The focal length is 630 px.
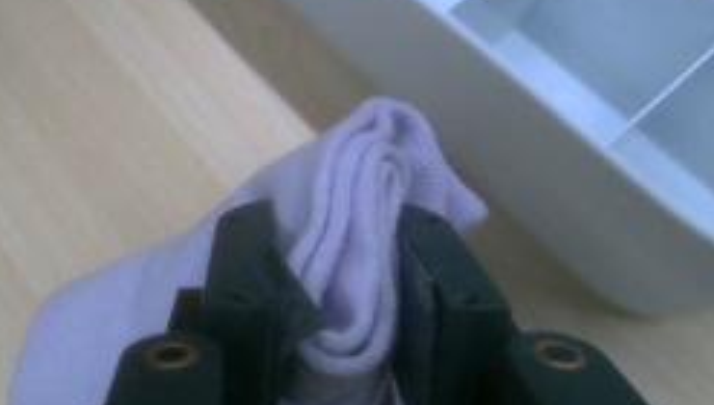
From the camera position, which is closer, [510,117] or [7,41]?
[510,117]

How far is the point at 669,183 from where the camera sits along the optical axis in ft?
0.810

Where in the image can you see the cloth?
(359, 244)

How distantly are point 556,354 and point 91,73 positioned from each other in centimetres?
23.7

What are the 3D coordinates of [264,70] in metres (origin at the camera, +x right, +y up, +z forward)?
(-0.038, 0.054, 0.255)

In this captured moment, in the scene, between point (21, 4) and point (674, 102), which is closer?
point (674, 102)

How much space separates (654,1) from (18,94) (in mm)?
242

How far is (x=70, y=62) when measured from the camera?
0.255m

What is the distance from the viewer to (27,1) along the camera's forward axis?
0.265m

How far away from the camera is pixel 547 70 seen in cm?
25.7

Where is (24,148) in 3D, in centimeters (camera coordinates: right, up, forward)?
(-13.6, 2.2, 24.1)

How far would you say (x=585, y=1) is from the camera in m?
0.245

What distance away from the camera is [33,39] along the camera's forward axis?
0.258m

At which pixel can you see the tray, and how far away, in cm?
(463, 50), 17.7 cm

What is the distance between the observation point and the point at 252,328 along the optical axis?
69mm

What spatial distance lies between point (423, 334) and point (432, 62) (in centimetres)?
13.5

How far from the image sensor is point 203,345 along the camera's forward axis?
0.215 ft

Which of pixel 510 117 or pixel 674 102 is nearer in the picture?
pixel 510 117
